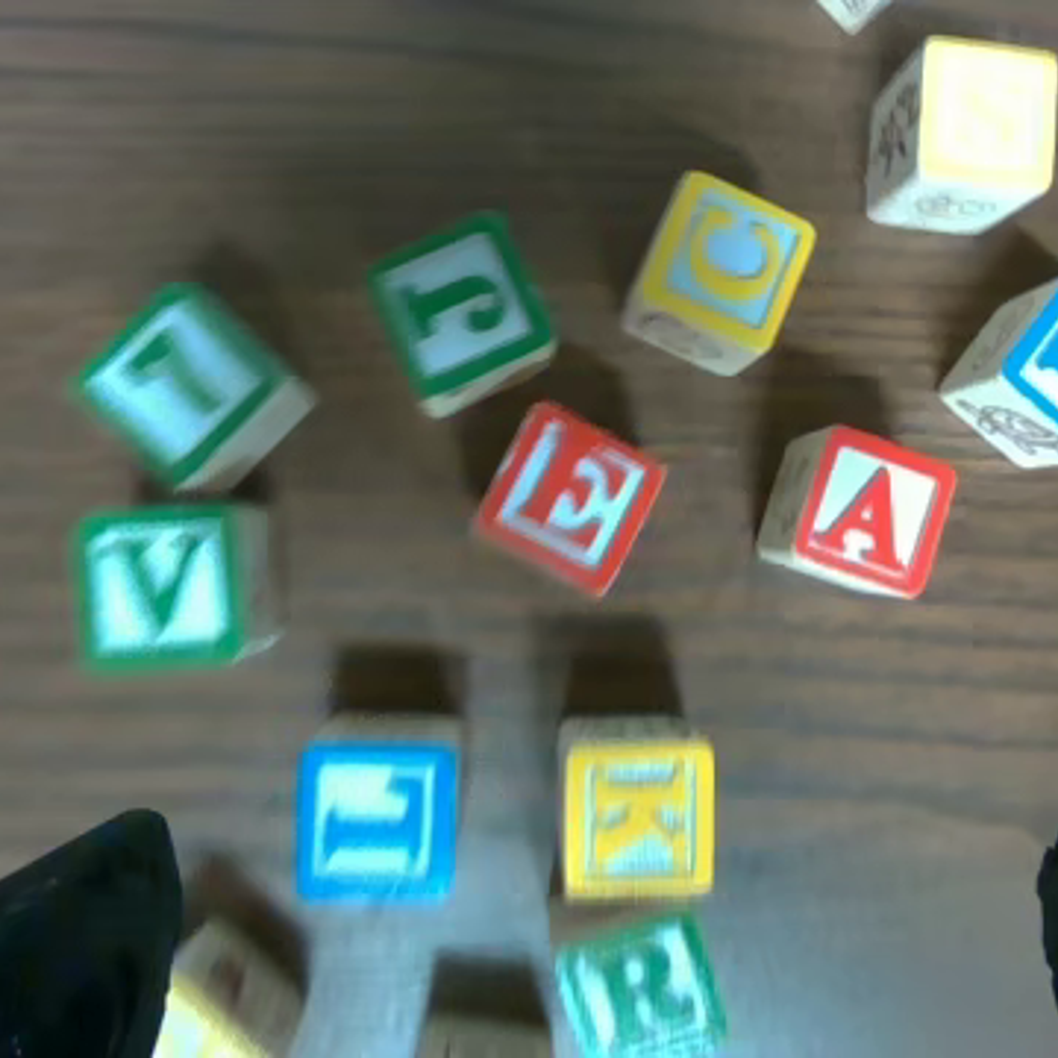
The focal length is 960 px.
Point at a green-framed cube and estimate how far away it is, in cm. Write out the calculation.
Location: (456, 295)
Edge pixels: (395, 345), (531, 282)
Span in the image = √((531 - 395)² + (345 - 282)²) = 150 px
Actual span ≈ 3.0 cm
Depth = focal length · actual span / span in the image = 960 · 3.0 / 150 = 19.2 cm
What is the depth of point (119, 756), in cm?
21.0
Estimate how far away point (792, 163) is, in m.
0.228
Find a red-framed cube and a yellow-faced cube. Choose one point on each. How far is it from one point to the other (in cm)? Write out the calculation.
Red-framed cube: at (574, 495), depth ≈ 19.1 cm
Yellow-faced cube: at (639, 774), depth ≈ 19.1 cm
Gap in the image plane ≈ 5.7 cm
Depth gap = 19.1 - 19.1 = 0.0 cm
Distance = √(gap in the image plane² + depth gap²) = √(5.7² + 0.0²) = 5.7 cm
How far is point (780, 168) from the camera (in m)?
0.227
